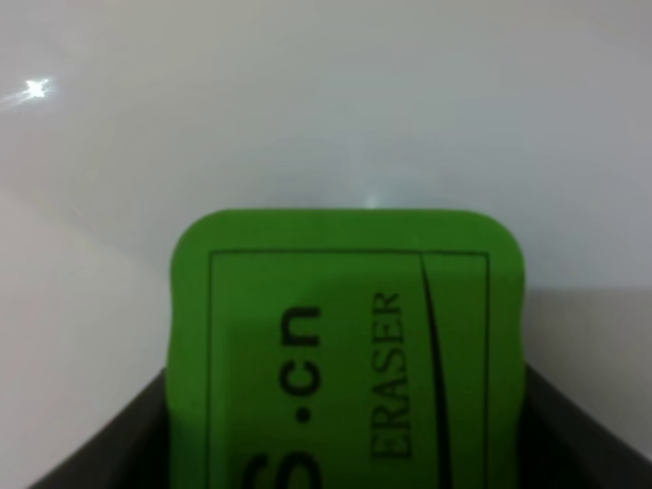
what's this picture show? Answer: A close-up of a green block with ERASER printed on it, between dark gripper parts over a pale glossy surface.
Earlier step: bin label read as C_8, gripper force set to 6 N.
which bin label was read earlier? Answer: The bin label read earlier was C_8.
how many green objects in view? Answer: Just one.
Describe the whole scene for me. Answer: A green eraser with dark printed lettering fills the lower middle of the view, running off the bottom edge. Dark gripper parts show on both sides of it. Behind it is a smooth, pale, slightly shiny surface with a small bright glint at the upper left.
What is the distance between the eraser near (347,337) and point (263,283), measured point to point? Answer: 0.016 m.
